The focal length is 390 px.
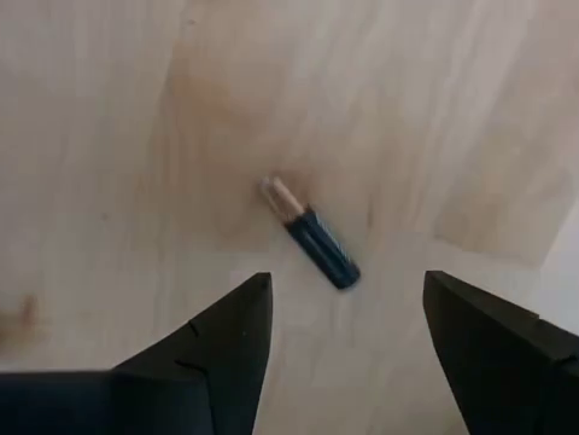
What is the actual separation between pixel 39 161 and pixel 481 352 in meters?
0.118

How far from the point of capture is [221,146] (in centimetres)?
11.4

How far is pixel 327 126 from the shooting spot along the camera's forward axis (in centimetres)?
11.6

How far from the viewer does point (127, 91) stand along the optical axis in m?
0.107

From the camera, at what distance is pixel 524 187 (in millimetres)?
131

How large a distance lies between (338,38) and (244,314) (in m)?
0.079

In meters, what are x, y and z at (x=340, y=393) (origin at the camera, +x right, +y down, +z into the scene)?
(0.020, 0.067, 0.148)

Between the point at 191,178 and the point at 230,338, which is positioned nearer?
the point at 230,338

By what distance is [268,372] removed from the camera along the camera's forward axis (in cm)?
14.1

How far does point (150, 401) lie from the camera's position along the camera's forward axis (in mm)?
41

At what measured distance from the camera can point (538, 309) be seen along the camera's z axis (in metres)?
0.149

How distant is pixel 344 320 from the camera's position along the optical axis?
13.8 cm

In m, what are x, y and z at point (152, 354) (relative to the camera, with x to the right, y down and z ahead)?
(-0.022, 0.022, 0.063)

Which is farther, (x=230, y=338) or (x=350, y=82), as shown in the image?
(x=350, y=82)

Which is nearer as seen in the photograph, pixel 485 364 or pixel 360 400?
pixel 485 364

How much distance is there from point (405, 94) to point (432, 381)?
110 millimetres

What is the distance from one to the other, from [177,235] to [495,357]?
0.295 ft

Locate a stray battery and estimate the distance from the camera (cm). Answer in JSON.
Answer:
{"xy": [310, 233], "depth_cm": 12.3}
